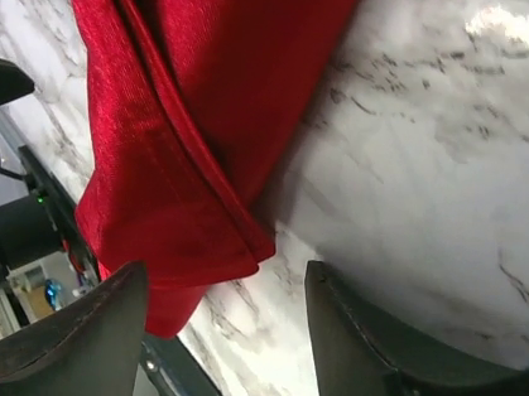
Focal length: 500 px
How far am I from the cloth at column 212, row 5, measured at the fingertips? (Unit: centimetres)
Something like 8.2 cm.
